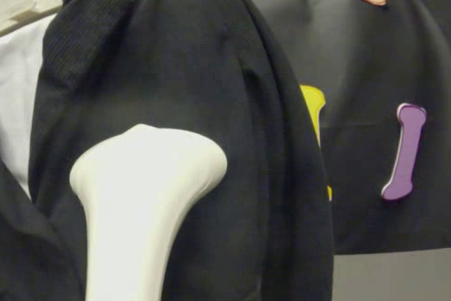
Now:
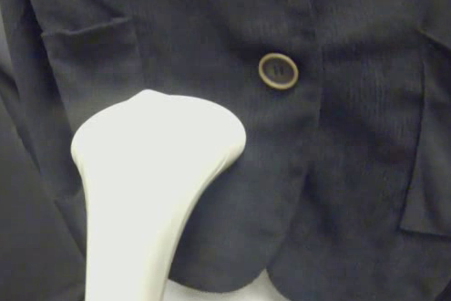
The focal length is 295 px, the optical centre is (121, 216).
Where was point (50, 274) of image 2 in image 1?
out of view
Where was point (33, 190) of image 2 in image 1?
out of view
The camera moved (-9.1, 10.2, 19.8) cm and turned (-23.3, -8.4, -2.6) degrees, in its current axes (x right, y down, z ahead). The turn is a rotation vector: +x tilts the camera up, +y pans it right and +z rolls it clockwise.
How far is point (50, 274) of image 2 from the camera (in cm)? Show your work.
Match in image 1: out of view, so can't triangulate
Depth ≈ 121.0 cm
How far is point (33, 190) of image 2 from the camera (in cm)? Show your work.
Match in image 1: out of view, so can't triangulate
Depth ≈ 98.3 cm
